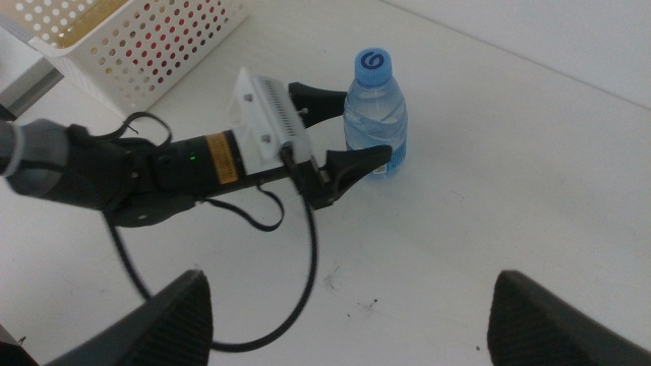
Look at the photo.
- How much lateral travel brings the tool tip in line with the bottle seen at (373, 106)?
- 3.8 cm to the right.
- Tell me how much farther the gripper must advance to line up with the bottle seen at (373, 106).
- 31.8 cm.
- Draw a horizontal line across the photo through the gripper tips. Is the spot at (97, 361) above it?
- No.
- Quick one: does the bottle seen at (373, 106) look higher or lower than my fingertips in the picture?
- Higher.
